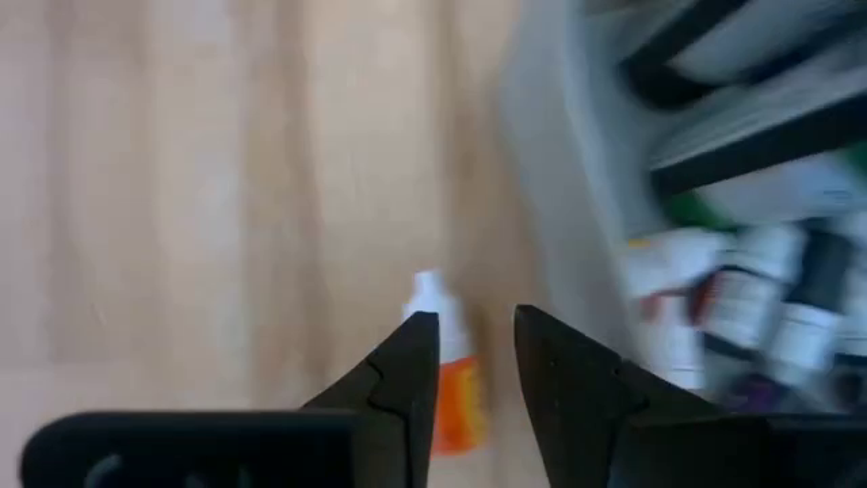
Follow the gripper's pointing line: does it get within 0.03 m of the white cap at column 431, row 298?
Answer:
Yes.
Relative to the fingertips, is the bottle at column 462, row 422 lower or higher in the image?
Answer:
Lower.
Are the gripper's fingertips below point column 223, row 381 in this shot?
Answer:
No.
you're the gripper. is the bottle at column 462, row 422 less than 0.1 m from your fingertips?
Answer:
Yes.
